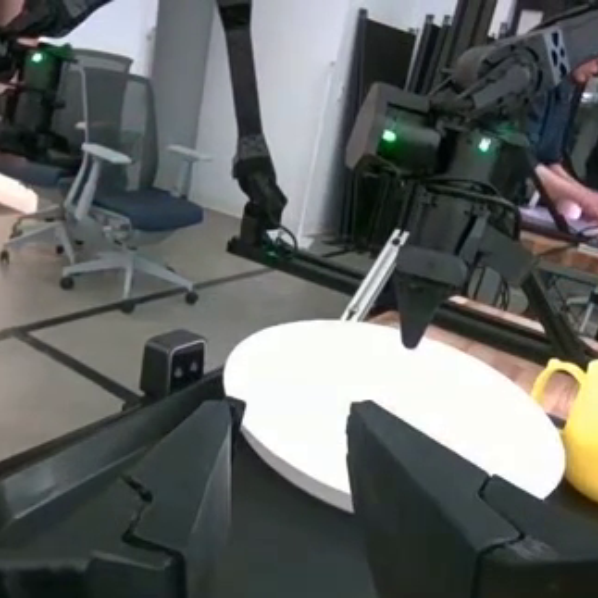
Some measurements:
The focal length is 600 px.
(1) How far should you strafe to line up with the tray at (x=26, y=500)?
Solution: Left 13.3 cm
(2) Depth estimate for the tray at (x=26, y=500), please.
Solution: 33.6 cm
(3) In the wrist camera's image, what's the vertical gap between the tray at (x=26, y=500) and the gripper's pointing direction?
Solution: Down 14.9 cm
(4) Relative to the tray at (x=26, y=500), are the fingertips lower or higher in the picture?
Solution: Higher
